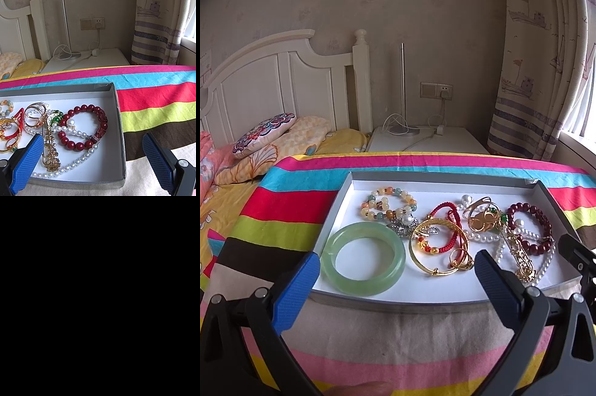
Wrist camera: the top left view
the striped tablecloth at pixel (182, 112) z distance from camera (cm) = 21.0
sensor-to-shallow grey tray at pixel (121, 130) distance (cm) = 15.5
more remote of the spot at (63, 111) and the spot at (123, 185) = spot at (63, 111)
